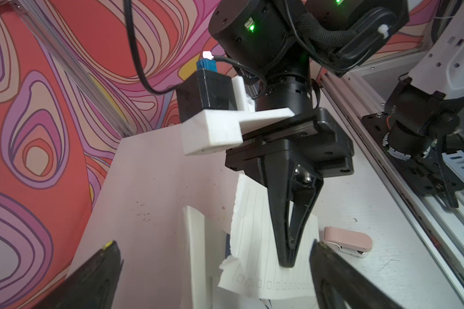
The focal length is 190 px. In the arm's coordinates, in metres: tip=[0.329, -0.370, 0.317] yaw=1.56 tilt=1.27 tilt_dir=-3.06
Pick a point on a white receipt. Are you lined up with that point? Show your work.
White receipt: pixel (261, 257)
Going straight down, the gripper lands at: (228, 269)
Gap right in the picture ≈ 0.020 m
Gap up in the picture ≈ 0.010 m
Picture right, in the arm's axes = (cos(yaw), sin(yaw)) = (cos(1.56), sin(1.56)) = (0.011, 1.000)
Picture up, in the arm's axes = (-sin(yaw), cos(yaw)) = (-1.000, 0.011)
Move = gap right × picture right + gap up × picture up = 0.020 × (0.011, 1.000) + 0.010 × (-1.000, 0.011) = (-0.010, 0.020) m
Goal = tip + move = (0.329, -0.370) + (-0.010, 0.020) = (0.319, -0.350) m
Distance to move = √((-0.010)² + 0.020²) = 0.022 m
Lined up (within 0.02 m)? 0.022 ≥ 0.02, so no
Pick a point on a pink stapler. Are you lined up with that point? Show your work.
Pink stapler: pixel (346, 242)
Going straight down, the gripper lands at: (228, 269)
Gap right in the picture ≈ 0.141 m
Gap up in the picture ≈ 0.081 m
Picture right, in the arm's axes = (cos(yaw), sin(yaw)) = (cos(1.56), sin(1.56)) = (0.011, 1.000)
Picture up, in the arm's axes = (-sin(yaw), cos(yaw)) = (-1.000, 0.011)
Move = gap right × picture right + gap up × picture up = 0.141 × (0.011, 1.000) + 0.081 × (-1.000, 0.011) = (-0.079, 0.142) m
Goal = tip + move = (0.329, -0.370) + (-0.079, 0.142) = (0.250, -0.228) m
Distance to move = √((-0.079)² + 0.142²) = 0.162 m
Lined up (within 0.02 m)? 0.162 ≥ 0.02, so no
